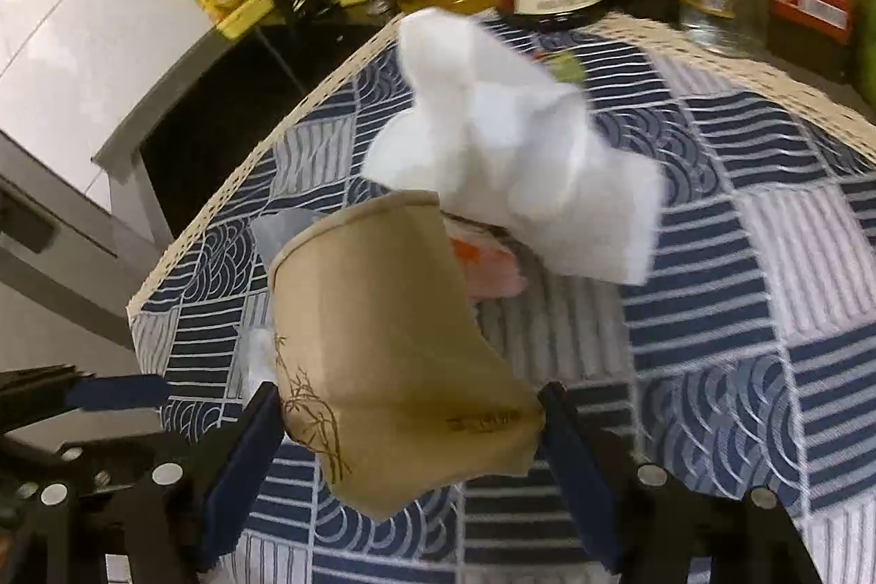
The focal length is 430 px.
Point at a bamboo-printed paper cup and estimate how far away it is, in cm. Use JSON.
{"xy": [391, 338], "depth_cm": 9.6}
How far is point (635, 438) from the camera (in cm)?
13.9
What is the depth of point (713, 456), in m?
0.121
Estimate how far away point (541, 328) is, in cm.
17.8
